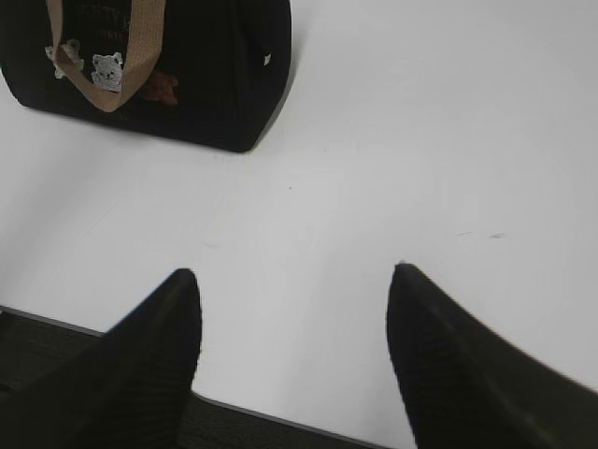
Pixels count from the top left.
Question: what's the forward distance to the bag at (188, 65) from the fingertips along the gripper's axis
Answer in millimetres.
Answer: Something like 307 millimeters.

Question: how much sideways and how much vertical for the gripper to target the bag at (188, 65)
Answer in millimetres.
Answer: 86 millimeters left and 21 millimeters up in the gripper's frame.

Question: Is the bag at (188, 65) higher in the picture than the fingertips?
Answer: Yes.

